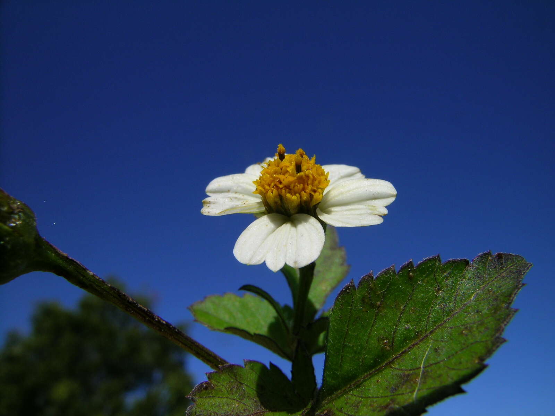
The spot at x=99, y=289 is how far from the camera? I need it in cm. Roughly is fine. Around 6 centimeters.
Depth check: which is nearer the camera, the green stem at x=119, y=301 or the daisy-like flower at x=295, y=206? The green stem.
farther from camera: the green leaf at x=246, y=320 than the leaf midrib at x=410, y=346? Yes.
Find the distance between the white petal at x=281, y=241 and the camera. I need it in cm. Roughly is fine. Around 8 centimeters.
So how far away from us is the yellow disc floret at x=291, y=183 in this picture? I need it in cm. Roughly is fine. Around 8 centimeters.
